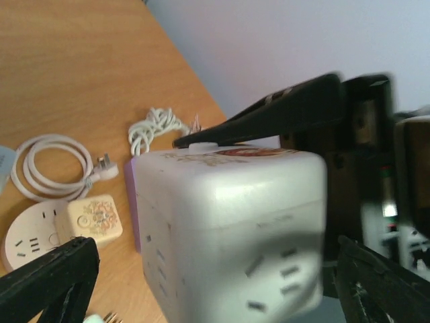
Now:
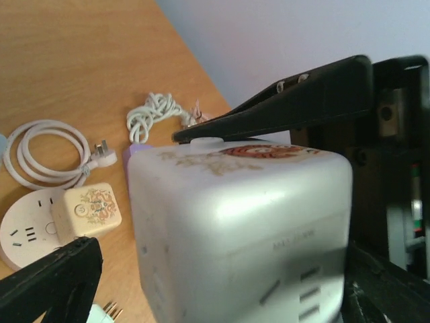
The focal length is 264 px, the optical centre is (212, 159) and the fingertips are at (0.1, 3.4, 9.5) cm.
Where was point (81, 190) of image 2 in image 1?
[84, 201]
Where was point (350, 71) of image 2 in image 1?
[323, 86]
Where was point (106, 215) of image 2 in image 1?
[107, 226]
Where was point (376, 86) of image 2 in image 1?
[349, 99]
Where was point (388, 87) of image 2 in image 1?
[360, 99]
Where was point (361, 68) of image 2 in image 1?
[333, 84]
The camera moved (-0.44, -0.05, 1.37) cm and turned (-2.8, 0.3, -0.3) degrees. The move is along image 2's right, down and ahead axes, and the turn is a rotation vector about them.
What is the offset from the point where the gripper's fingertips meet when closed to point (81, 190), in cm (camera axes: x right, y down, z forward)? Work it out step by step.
Same point in image 1: (84, 201)
Lens distortion: small
Without the rotation = (84, 201) rotated by (2.8, -0.3, 0.3) degrees = (83, 187)
Disparity in y = 187 - 190 = -3 px, too small to triangulate
Depth by eye: about 29.8 cm
Right of the camera: about -15.0 cm
Down from the camera: about 3.5 cm
Offset = (right, down, depth) - fingertips = (-15.0, 3.5, 29.8) - (0.1, 3.4, 9.5) = (-15.1, 0.1, 20.3) cm
Would the fingertips close on that exact spot? no
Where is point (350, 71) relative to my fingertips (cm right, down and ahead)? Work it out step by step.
Same point in image 1: (323, 86)
Lens distortion: small
Without the rotation = (323, 86) rotated by (2.8, -0.3, 0.3) degrees = (323, 73)
Disparity in x = 323 - 350 = -27 px
Pixels from centre = 323 - 212 = 111 px
Depth = (focal length * move right - pixels from centre * move ahead) / disparity = (264 * (-0.44) - 111 * 1.37) / (-27) = (-116.16 - 152.07) / (-27) = -268.23 / (-27) = 9.9 cm
Right of the camera = (x - centre x) * depth / focal length = (350 - 212) * 9.9 / 264 = 5.2 cm
Down from the camera = (y - centre y) * depth / focal length = (71 - 159) * 9.9 / 264 = -3.3 cm
Offset = (right, down, depth) - fingertips = (5.2, -3.3, 9.9) - (0.1, 3.4, 9.5) = (5.1, -6.7, 0.4) cm
Would the fingertips close on that exact spot? no
